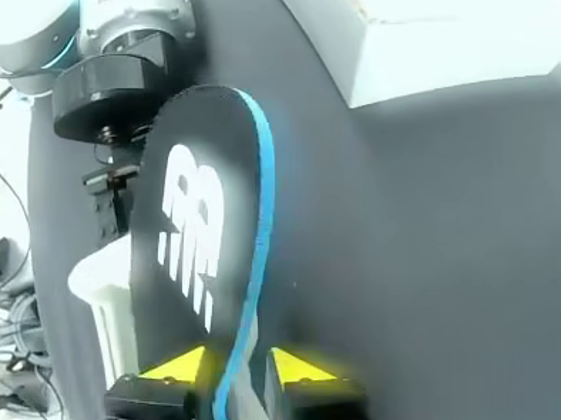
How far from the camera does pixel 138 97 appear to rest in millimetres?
138

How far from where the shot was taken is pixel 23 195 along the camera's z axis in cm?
115.9

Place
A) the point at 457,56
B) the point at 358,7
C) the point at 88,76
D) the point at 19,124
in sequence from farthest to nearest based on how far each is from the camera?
the point at 19,124 > the point at 457,56 > the point at 358,7 > the point at 88,76

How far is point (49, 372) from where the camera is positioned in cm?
66.3

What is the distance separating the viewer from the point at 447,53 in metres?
0.177

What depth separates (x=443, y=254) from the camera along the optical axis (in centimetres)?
20.8

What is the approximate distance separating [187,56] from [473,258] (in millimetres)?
318

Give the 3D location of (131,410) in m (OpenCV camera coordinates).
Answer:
(-0.039, 0.054, 0.061)

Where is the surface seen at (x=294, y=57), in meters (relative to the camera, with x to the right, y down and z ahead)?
(0.016, -0.140, 0.252)

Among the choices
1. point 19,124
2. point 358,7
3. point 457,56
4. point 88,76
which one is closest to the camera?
point 88,76

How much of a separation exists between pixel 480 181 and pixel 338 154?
0.420ft

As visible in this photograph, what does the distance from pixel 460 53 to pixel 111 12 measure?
25.8 centimetres

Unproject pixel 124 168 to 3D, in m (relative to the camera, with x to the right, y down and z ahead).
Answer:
(-0.117, -0.034, 0.205)

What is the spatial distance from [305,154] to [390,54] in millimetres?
102

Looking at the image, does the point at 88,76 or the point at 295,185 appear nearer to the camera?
the point at 88,76

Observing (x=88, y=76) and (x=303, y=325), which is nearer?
(x=88, y=76)

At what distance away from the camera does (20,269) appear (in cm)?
71.9

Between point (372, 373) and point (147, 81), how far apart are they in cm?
24.4

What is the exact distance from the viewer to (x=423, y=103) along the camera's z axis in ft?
0.760

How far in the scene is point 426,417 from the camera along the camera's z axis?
0.596ft

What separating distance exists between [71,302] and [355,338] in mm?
258

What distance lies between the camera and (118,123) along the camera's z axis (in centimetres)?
15.2
